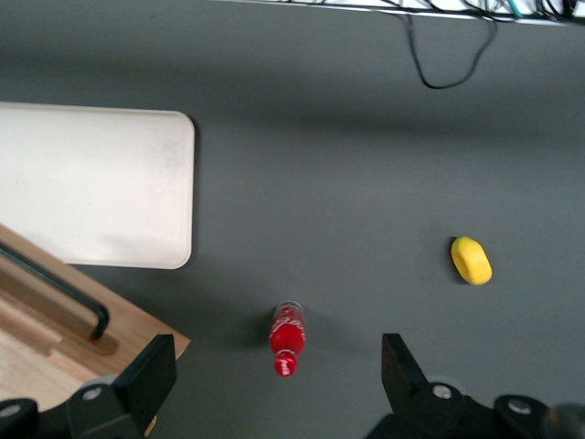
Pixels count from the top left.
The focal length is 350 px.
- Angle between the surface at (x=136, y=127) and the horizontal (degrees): 1 deg
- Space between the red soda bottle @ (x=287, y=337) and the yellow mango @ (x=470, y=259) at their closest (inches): 10.5 inches
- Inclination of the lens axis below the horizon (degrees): 85 deg
